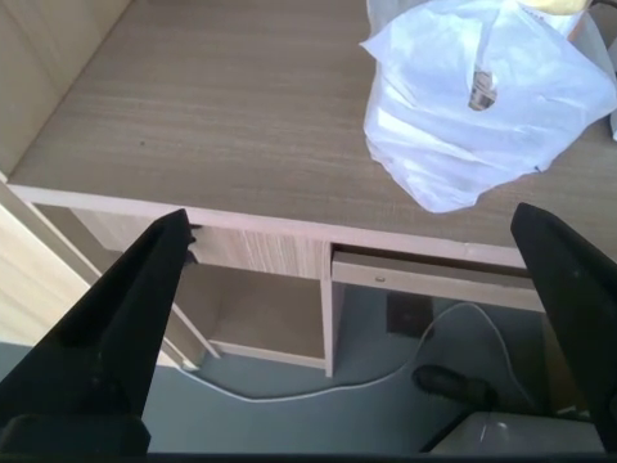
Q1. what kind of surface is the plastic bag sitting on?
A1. it's on a wooden desk with a light brown wood-grain top.

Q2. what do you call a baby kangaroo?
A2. a joey

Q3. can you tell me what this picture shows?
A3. a gripper's two dark fingers are in front of a wood-grain desk with a white plastic bag on top, and there's a cable running across the floor below.

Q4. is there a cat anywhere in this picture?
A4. no, there isn't.

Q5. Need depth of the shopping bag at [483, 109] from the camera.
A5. From where the picture was taken, the shopping bag at [483, 109] is about 0.30 m away.

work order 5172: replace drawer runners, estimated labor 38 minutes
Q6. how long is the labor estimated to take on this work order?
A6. the labor is estimated at 38 minutes.

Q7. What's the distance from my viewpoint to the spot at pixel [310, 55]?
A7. Along the camera's viewing axis, the spot at pixel [310, 55] is 0.50 m out.

